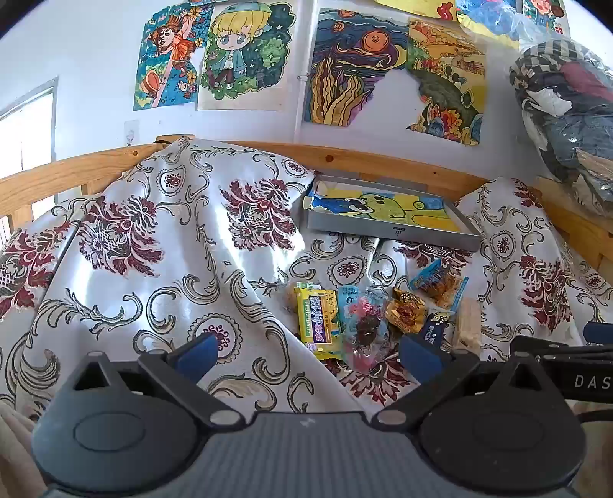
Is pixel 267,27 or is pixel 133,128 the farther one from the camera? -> pixel 133,128
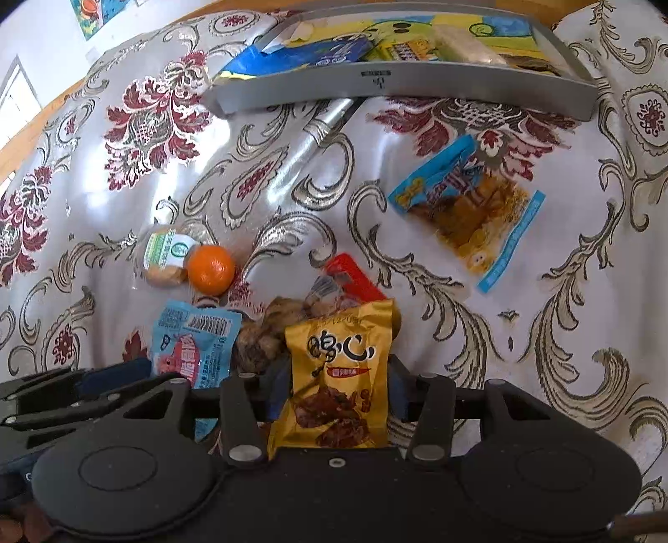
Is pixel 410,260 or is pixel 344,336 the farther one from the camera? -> pixel 410,260
